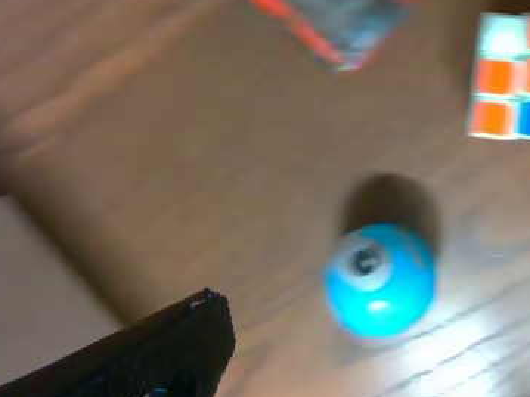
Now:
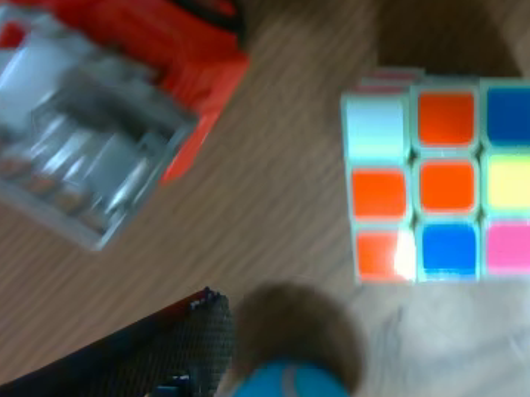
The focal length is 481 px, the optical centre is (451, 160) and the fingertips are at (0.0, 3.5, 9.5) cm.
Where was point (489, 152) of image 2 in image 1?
out of view
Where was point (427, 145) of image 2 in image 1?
out of view
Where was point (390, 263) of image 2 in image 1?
[498, 123]
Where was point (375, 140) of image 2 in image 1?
[501, 43]
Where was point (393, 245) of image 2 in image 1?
[502, 111]
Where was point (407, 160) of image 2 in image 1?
[518, 58]
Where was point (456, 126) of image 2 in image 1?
out of view
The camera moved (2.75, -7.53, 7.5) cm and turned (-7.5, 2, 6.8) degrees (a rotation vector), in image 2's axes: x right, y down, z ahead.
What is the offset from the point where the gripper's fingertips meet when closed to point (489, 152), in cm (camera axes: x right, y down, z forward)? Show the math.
In image 1: out of view, so can't triangulate
Depth ≈ 12.9 cm
Right of the camera = (x - centre x) × depth / focal length = (489 - 451) × 12.9 / 481 = 1.0 cm
Down from the camera = (y - centre y) × depth / focal length = (152 - 160) × 12.9 / 481 = -0.2 cm
Offset = (right, down, depth) - fingertips = (1.0, -0.2, 12.9) - (0.0, 3.5, 9.5) = (1.0, -3.7, 3.4) cm
Between the fingers? no
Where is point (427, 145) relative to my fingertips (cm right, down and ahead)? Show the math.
In image 1: out of view, so can't triangulate
Depth ≈ 12.9 cm
Right of the camera = (x - centre x) × depth / focal length = (427 - 451) × 12.9 / 481 = -0.6 cm
Down from the camera = (y - centre y) × depth / focal length = (145 - 160) × 12.9 / 481 = -0.4 cm
Offset = (right, down, depth) - fingertips = (-0.6, -0.4, 12.9) - (0.0, 3.5, 9.5) = (-0.6, -3.9, 3.4) cm
Between the fingers? no
